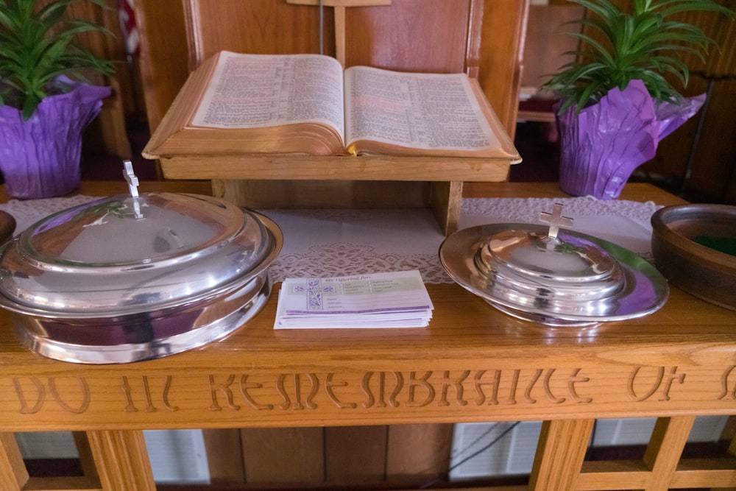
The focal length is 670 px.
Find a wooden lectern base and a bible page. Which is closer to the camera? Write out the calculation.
Wooden lectern base: pixel (347, 196), depth ~ 101.4 cm
Bible page: pixel (414, 110), depth ~ 87.2 cm
Comparison: 87.2 < 101.4
Closer to the camera: bible page
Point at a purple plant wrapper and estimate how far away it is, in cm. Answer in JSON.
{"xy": [614, 139], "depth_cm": 100.2}
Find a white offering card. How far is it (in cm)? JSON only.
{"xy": [355, 301], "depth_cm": 74.8}
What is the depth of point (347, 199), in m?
1.01
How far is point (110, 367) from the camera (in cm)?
67.2
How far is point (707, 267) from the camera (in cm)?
74.7
